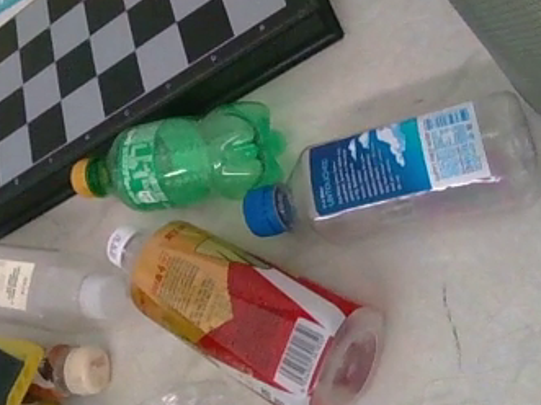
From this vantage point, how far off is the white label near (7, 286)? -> Close to 451 mm.
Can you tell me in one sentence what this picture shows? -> Several plastic bottles lie on a pale surface beside a black-and-grey checkered board.
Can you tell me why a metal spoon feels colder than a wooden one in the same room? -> Metal conducts heat away from your hand faster than wood does.
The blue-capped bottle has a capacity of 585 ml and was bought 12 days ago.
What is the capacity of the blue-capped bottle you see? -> 585 ml
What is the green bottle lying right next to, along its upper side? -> The checkered board
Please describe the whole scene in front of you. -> A number of plastic bottles are lying on their sides on a light, slightly marked surface. Among them are a green one with a yellow-orange cap, a clear one with a blue cap and label, and one with a red and orange wrapper. A black-and-grey checkered board fills the upper left, and something grey shows at the upper right corner.
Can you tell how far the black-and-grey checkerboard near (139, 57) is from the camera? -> Roughly 464 mm from the viewpoint.
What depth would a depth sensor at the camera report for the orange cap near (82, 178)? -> The camera is 459 mm from the orange cap near (82, 178).
